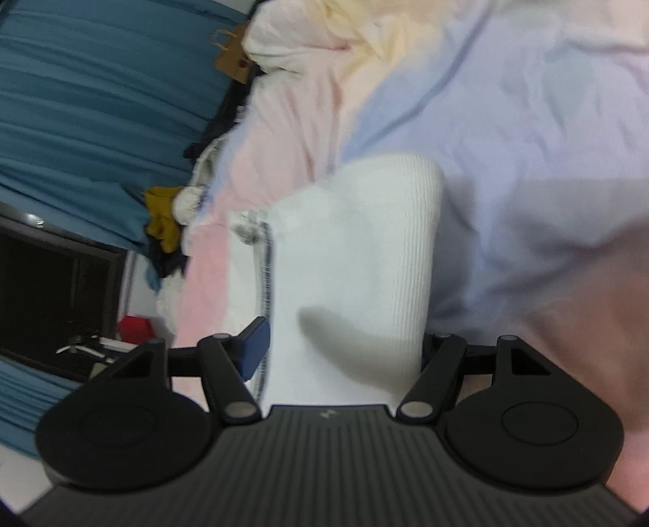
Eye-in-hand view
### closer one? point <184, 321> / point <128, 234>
point <184, 321>

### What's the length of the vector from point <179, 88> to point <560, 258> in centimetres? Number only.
169

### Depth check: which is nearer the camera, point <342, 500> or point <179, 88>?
point <342, 500>

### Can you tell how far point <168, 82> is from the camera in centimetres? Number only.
121

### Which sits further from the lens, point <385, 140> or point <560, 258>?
point <385, 140>

